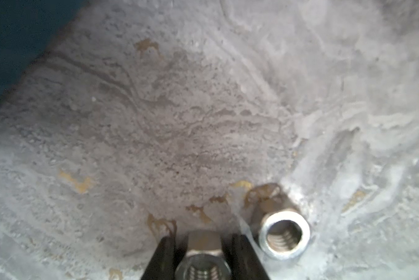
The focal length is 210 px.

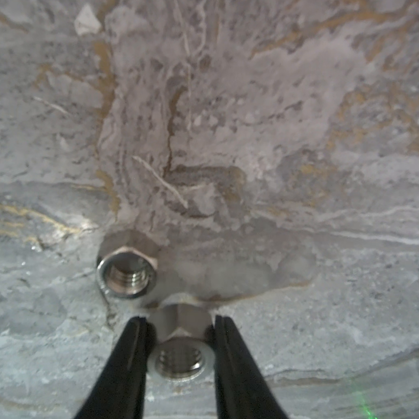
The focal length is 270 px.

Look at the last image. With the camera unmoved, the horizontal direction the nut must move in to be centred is right.
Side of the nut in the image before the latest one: right.
